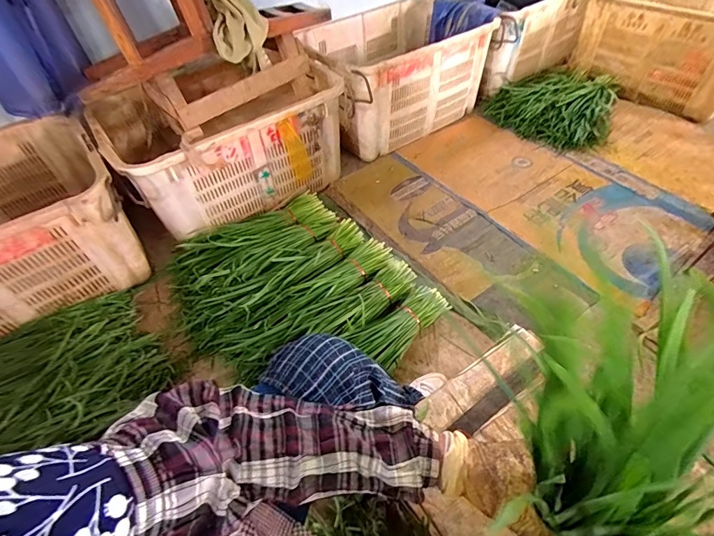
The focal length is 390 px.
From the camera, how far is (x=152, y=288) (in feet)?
3.549

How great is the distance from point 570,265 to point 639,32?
38.19 inches

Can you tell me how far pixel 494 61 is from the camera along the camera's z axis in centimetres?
147.6

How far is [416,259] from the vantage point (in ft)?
3.759

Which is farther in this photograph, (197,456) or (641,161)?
(641,161)

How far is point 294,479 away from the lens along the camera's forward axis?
0.316 meters

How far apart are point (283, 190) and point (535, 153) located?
35.54 inches

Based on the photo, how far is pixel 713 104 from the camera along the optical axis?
1.307 metres

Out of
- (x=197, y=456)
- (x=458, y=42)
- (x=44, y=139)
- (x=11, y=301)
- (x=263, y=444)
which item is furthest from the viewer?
(x=458, y=42)

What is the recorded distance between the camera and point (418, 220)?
1.238 metres

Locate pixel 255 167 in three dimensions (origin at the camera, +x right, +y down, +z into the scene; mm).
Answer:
(-293, -289, 1133)

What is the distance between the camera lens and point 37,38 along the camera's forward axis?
86.6 centimetres

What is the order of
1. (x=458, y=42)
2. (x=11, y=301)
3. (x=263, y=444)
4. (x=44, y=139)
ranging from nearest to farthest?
(x=263, y=444)
(x=11, y=301)
(x=44, y=139)
(x=458, y=42)

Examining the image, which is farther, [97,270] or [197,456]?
[97,270]

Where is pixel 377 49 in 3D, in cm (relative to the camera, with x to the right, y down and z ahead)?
(8.7, -92.3, 165.4)

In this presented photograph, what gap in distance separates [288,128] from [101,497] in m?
1.030

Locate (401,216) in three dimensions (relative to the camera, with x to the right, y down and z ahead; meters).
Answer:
(0.144, -0.167, 1.257)

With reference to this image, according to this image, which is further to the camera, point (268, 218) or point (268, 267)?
point (268, 218)

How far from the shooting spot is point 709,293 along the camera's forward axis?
1011 mm

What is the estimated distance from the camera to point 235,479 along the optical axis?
0.311 m

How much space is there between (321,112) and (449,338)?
2.402ft

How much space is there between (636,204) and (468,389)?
0.975 metres

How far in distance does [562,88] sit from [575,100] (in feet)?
0.284
